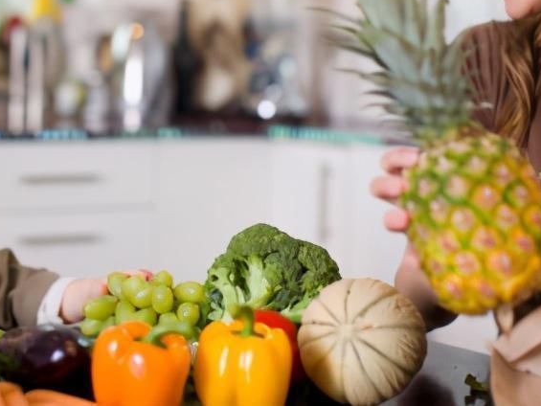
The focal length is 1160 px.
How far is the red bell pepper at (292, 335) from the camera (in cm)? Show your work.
Edge pixels: (259, 309), (302, 379)
True size: about 8.7 cm
Size in pixels = sqrt((302 - 259)^2 + (379 - 309)^2) = 82 px
Depth = focal length * true size / size in pixels = 1160 * 8.7 / 82 = 123.1 cm
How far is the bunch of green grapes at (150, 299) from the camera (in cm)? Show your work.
Edge pixels: (85, 306), (207, 306)
True size: about 13.8 cm
Size in pixels = 207 - 85 = 122 px
Depth = focal length * true size / size in pixels = 1160 * 13.8 / 122 = 131.2 cm
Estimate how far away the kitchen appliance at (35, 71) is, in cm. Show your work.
Edge pixels: (35, 22), (33, 134)
True size: about 37.5 cm
Size in pixels = sqrt((35 - 33)^2 + (134 - 22)^2) = 112 px
Depth = focal length * true size / size in pixels = 1160 * 37.5 / 112 = 388.4 cm
